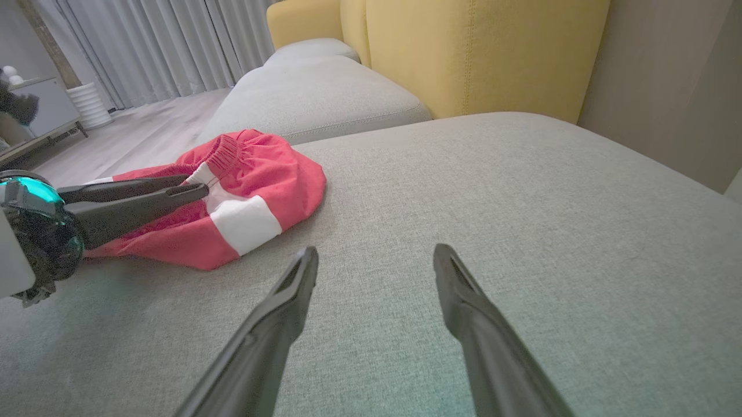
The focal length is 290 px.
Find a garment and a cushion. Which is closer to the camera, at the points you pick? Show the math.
Garment: pixel (264, 180), depth ≈ 22.9 cm
Cushion: pixel (320, 99), depth ≈ 67.7 cm
Comparison: 22.9 < 67.7
Closer: garment
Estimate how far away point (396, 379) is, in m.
0.147
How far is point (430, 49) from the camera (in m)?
0.650
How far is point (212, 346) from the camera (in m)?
0.170
